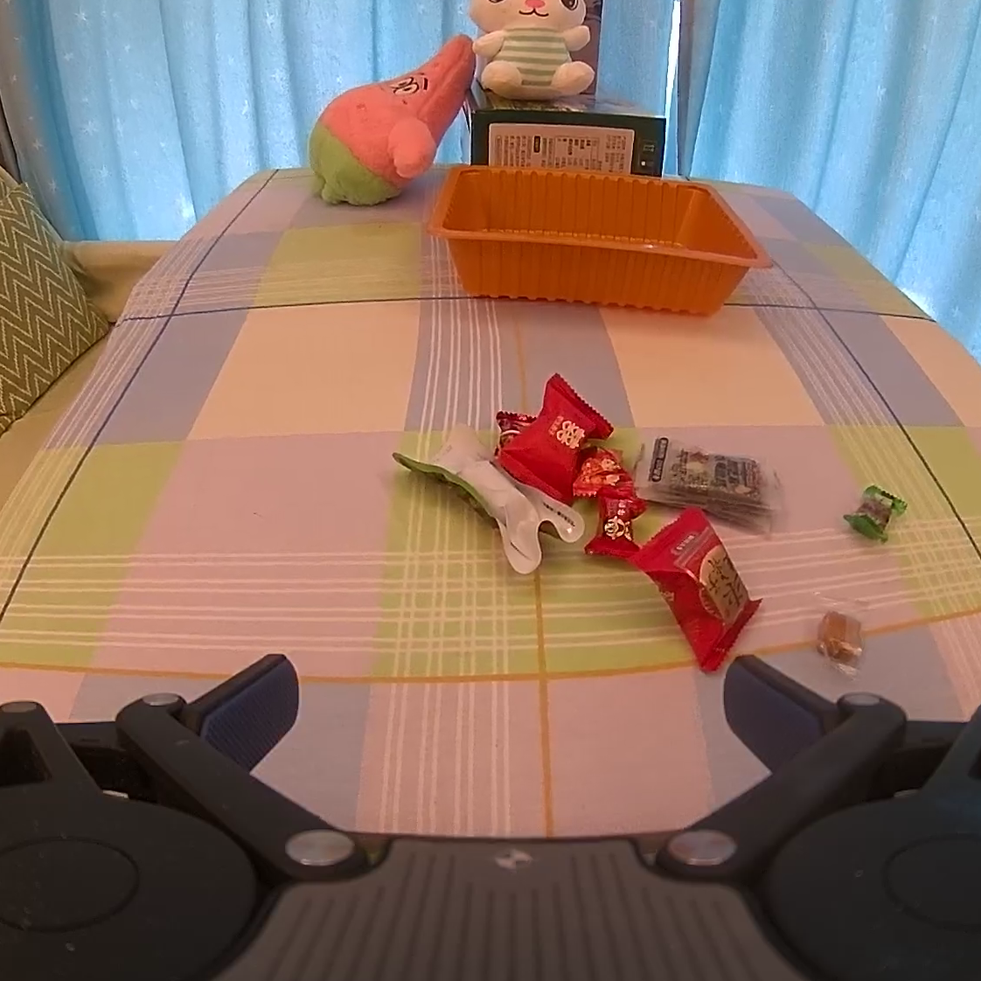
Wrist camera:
[request] 80 mm wide hole, the red packet at (687, 563) pass or not
[reply] Yes.
[request] What is the distance between the orange tray at (508, 252) and the red packet at (687, 563), measured point to point? Roughly is fine.
[reply] 296 mm.
[request] Seen from the camera, which is farther off, the red packet at (687, 563) or the orange tray at (508, 252)?
[reply] The orange tray.
